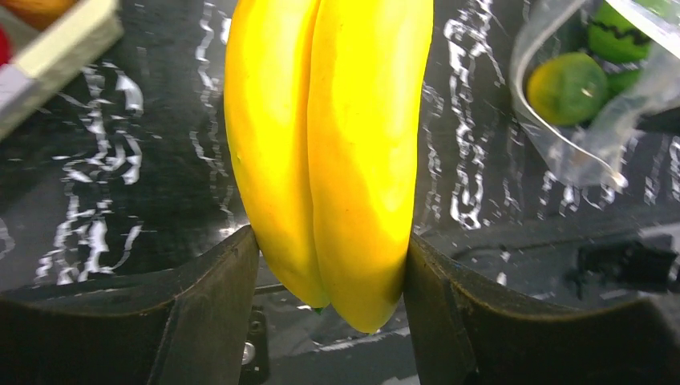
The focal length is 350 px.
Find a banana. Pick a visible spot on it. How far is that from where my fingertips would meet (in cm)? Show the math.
Where the fingertips would meet: at (328, 237), depth ≈ 14.9 cm
Banana: at (374, 32), depth ≈ 9.5 cm
Ahead = object depth - fingertip depth = 9.5 - 14.9 = -5.4 cm
Right of the fingertips ≈ 1.3 cm
Down from the fingertips ≈ -6.2 cm
Straight-line distance = √(ahead² + right² + down²) = √((-5.4)² + 1.3² + (-6.2)²) = 8.3 cm
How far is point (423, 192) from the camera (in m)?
0.353
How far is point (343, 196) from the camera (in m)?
0.107
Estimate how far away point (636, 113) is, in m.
0.328
